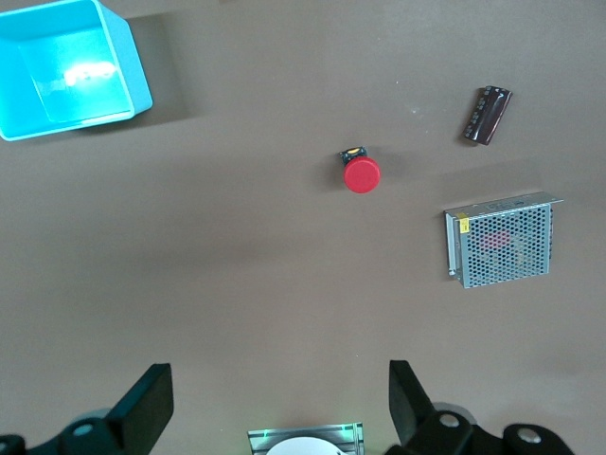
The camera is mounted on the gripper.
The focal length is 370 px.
* **depth reading for the red button at (x=362, y=175):** 38.3 centimetres.
* **jaw tip to the cyan box at (x=133, y=90) distance:** 33.4 centimetres.
* **the red button at (x=362, y=175) left or right of hand:** Right.
* **wrist image vertical delta from the gripper axis to the red button at (x=362, y=175):** Up by 10.1 centimetres.
